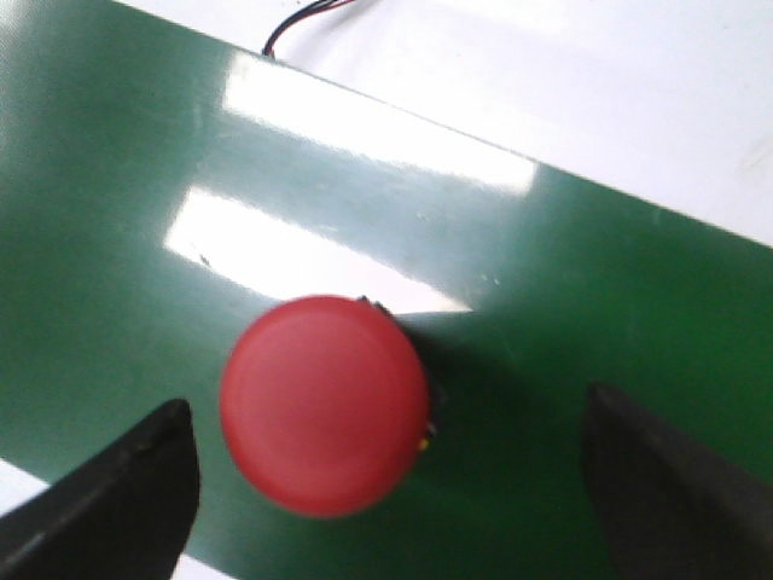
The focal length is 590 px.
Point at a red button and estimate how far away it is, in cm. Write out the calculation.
Pixel: (326, 398)
Edge pixels: (275, 308), (373, 502)
Apparent size = sqrt((373 - 275)**2 + (502 - 308)**2) = 217 px
Physical size ~ 3.9 cm
Depth = focal length * physical size / apparent size = 590 * 3.9 / 217 = 10.6 cm
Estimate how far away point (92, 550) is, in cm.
7.8
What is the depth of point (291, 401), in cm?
10.6
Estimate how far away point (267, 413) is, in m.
0.106
